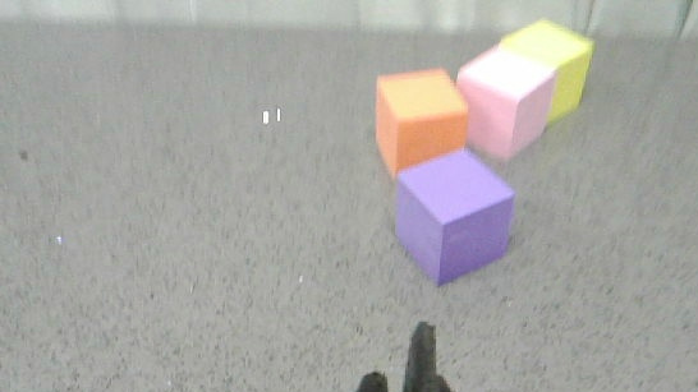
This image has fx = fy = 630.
I'd like to know the width of the purple cube. (Unit: cm) Just the number. Answer: 9.1
camera to the purple cube distance pls
(Unit: cm) Just the number. Answer: 41.2
